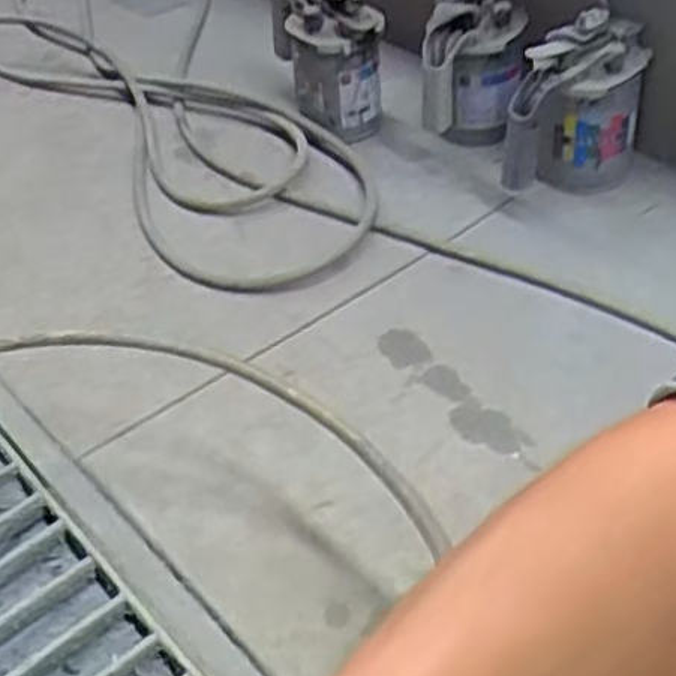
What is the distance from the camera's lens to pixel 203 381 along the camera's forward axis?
90.4 cm

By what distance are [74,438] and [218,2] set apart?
831 millimetres

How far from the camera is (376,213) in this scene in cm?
106.0

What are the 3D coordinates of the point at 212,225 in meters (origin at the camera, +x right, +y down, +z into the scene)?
(-0.139, -0.123, 1.070)

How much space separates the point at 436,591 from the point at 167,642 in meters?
0.510

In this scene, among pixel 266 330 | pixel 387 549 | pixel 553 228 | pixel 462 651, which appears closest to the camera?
pixel 462 651

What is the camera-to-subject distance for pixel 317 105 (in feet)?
3.787

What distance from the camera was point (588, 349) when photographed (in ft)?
3.005

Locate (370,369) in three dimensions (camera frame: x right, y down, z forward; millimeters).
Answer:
(31, 30, 926)

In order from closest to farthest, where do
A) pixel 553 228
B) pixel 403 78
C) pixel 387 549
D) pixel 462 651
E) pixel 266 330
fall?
pixel 462 651
pixel 387 549
pixel 266 330
pixel 553 228
pixel 403 78

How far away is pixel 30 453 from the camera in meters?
0.881

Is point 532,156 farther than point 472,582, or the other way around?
point 532,156

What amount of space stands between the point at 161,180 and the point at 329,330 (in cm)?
33.4

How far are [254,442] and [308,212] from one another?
0.332 meters

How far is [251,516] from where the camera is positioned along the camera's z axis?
785mm

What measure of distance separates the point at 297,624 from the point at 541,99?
0.581 metres

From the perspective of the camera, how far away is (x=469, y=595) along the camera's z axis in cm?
26.3

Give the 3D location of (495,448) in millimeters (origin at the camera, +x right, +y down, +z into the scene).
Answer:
(135, 95, 828)

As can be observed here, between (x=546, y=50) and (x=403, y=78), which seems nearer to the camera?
(x=546, y=50)

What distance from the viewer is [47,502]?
835 millimetres

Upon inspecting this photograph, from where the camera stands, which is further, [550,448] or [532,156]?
[532,156]

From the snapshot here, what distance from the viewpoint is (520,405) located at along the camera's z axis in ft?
2.849

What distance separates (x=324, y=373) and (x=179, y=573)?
249mm
